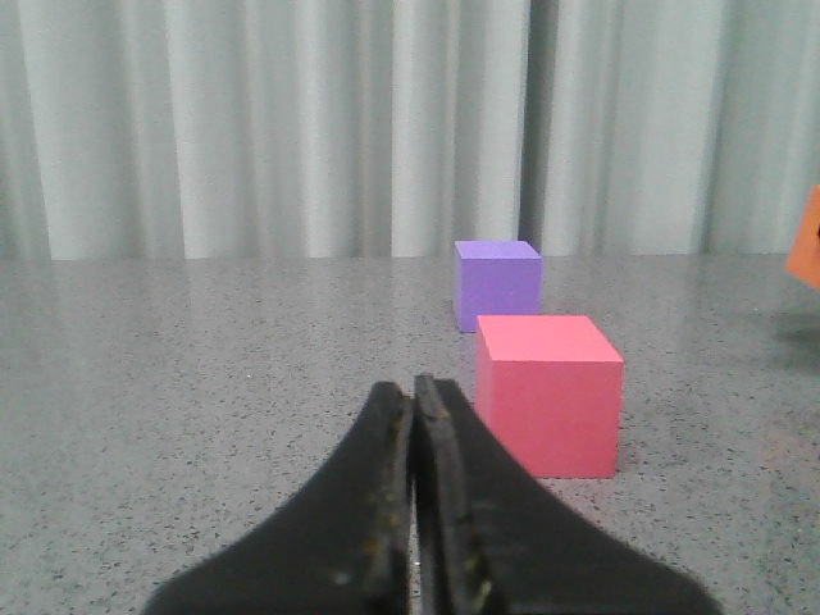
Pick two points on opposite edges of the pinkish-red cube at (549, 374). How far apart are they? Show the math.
Actual size ≈ 8.2 cm
Opposite edges: (549, 315), (549, 477)
Apparent size = 477 - 315 = 162 px
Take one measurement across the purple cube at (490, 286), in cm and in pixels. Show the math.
Actual size ≈ 6.4 cm
Opposite edges: (455, 286), (540, 286)
Apparent size = 540 - 455 = 85 px
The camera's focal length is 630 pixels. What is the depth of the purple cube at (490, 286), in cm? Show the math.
Distance = focal length × actual size / apparent size = 630 × 6.4 / 85 = 47.4 cm
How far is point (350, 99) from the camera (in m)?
0.689
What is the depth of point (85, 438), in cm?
33.4
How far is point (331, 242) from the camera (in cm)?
71.8
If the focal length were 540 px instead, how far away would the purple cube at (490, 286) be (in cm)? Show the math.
Distance = focal length × actual size / apparent size = 540 × 6.4 / 85 = 40.7 cm
